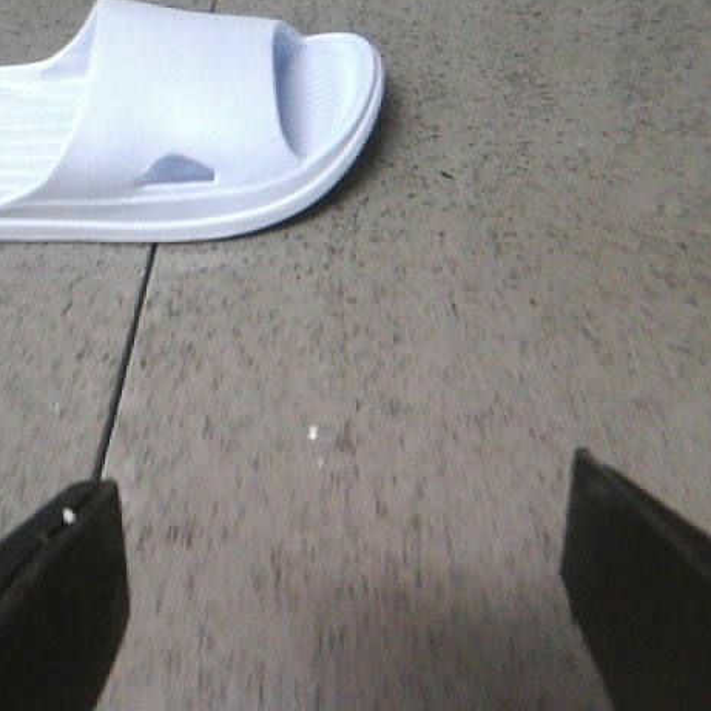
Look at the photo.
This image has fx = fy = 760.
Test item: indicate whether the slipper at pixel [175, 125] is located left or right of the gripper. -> Left.
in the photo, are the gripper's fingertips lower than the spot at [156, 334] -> Yes.
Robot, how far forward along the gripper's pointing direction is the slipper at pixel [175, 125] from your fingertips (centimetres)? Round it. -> 21 centimetres.
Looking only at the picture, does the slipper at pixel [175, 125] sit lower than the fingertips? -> No.
